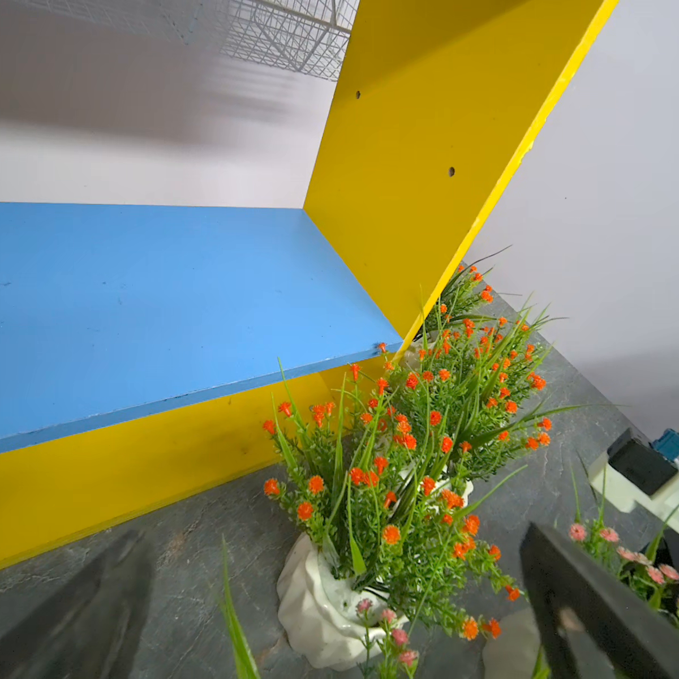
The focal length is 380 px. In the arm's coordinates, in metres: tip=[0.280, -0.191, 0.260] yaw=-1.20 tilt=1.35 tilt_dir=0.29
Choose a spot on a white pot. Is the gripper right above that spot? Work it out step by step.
White pot: at (317, 611)
Going straight down, the gripper lands at: (253, 657)
Gap right in the picture ≈ 0.049 m
Gap up in the picture ≈ 0.039 m
Picture right, in the arm's axes = (cos(yaw), sin(yaw)) = (cos(-1.20), sin(-1.20)) = (0.362, -0.932)
Picture up, in the arm's axes = (-sin(yaw), cos(yaw)) = (0.932, 0.362)
Move = gap right × picture right + gap up × picture up = 0.049 × (0.362, -0.932) + 0.039 × (0.932, 0.362) = (0.054, -0.032) m
Target = tip + move = (0.280, -0.191) + (0.054, -0.032) = (0.334, -0.223) m
Length of the move = √(0.054² + (-0.032)²) = 0.063 m
Lined up (within 0.02 m)? 0.063 ≥ 0.02, so no
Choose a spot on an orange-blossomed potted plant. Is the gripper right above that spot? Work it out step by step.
Orange-blossomed potted plant: at (426, 428)
Going straight down, the gripper lands at: (253, 657)
Gap right in the picture ≈ 0.100 m
Gap up in the picture ≈ 0.123 m
Picture right, in the arm's axes = (cos(yaw), sin(yaw)) = (cos(-1.20), sin(-1.20)) = (0.362, -0.932)
Picture up, in the arm's axes = (-sin(yaw), cos(yaw)) = (0.932, 0.362)
Move = gap right × picture right + gap up × picture up = 0.100 × (0.362, -0.932) + 0.123 × (0.932, 0.362) = (0.151, -0.049) m
Target = tip + move = (0.280, -0.191) + (0.151, -0.049) = (0.431, -0.240) m
Length of the move = √(0.151² + (-0.049)²) = 0.159 m
Lined up (within 0.02 m)? 0.159 ≥ 0.02, so no
